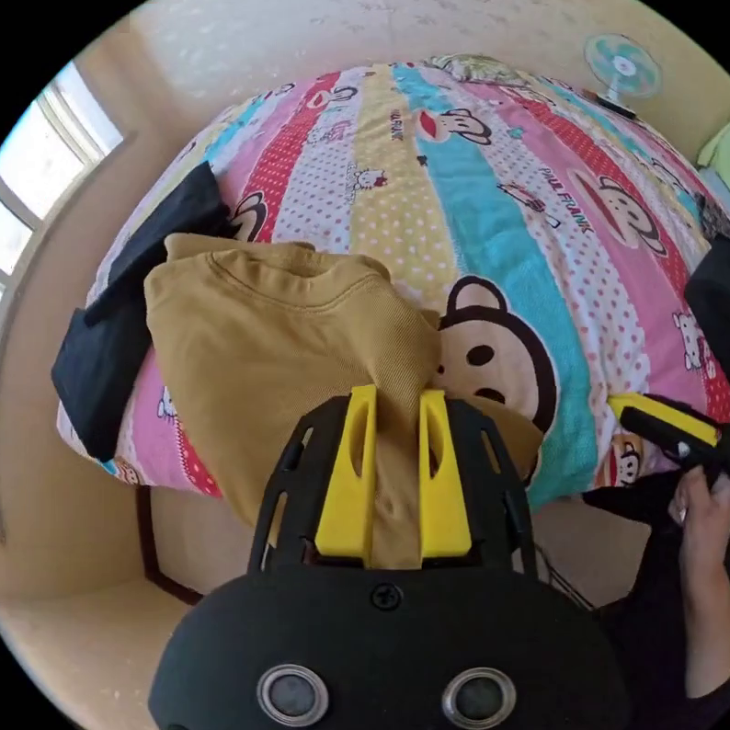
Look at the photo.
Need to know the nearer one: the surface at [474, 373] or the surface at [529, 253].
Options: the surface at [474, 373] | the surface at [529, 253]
the surface at [474, 373]
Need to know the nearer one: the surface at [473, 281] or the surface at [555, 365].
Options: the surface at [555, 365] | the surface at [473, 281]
the surface at [555, 365]
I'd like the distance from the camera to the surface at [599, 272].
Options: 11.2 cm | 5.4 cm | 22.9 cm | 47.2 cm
22.9 cm
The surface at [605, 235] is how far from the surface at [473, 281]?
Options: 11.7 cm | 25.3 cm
25.3 cm
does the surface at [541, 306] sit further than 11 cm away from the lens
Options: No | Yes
Yes
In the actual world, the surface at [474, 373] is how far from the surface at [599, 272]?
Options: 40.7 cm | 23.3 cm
23.3 cm
